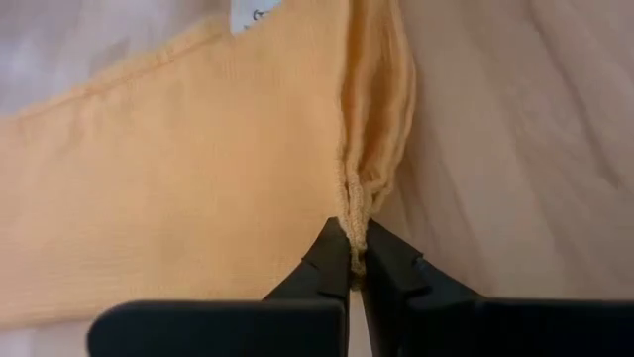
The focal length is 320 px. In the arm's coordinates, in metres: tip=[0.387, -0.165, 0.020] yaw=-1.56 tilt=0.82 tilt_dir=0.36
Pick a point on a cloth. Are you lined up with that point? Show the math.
Cloth: pixel (355, 243)
Going straight down, the gripper lands at: (370, 255)
Offset right in the image ≈ 0.007 m, after correcting for the viewing angle (in raw pixels, the point is left of the landing spot)
Offset up in the image ≈ -0.006 m, after correcting for the viewing angle (in raw pixels, the point is above the landing spot)
Image right, in the arm's axes = (cos(yaw), sin(yaw)) = (cos(-1.56), sin(-1.56)) = (0.011, -1.000)
Image up, in the arm's axes = (-sin(yaw), cos(yaw)) = (1.000, 0.011)
Move = offset right × image right + offset up × image up = 0.007 × (0.011, -1.000) + (-0.006) × (1.000, 0.011) = (-0.006, -0.007) m
New position = tip + move = (0.387, -0.165) + (-0.006, -0.007) = (0.381, -0.172) m
Distance to move = √((-0.006)² + (-0.007)²) = 0.009 m
Lined up (within 0.02 m)? 0.009 < 0.02, so yes
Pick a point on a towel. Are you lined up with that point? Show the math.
Towel: pixel (354, 213)
Going straight down, the gripper lands at: (370, 255)
Offset right in the image ≈ 0.003 m
Offset up in the image ≈ 0.007 m
Image right, in the arm's axes = (cos(yaw), sin(yaw)) = (cos(-1.56), sin(-1.56)) = (0.011, -1.000)
Image up, in the arm's axes = (-sin(yaw), cos(yaw)) = (1.000, 0.011)
Move = offset right × image right + offset up × image up = 0.003 × (0.011, -1.000) + 0.007 × (1.000, 0.011) = (0.007, -0.003) m
New position = tip + move = (0.387, -0.165) + (0.007, -0.003) = (0.394, -0.168) m
Distance to move = √(0.007² + (-0.003)²) = 0.008 m
Lined up (within 0.02 m)? 0.008 < 0.02, so yes
